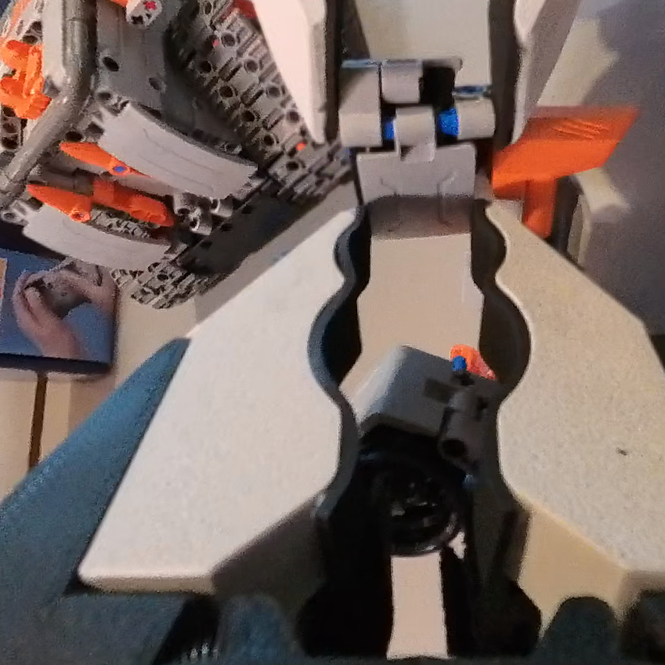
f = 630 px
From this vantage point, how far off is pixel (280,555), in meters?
0.071 m
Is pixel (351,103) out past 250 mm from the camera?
no
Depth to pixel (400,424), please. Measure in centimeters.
13.8 cm
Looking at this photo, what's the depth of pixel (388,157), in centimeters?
12.4 cm
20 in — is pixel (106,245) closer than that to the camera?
yes
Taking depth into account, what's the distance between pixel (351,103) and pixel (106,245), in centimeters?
18.8 cm
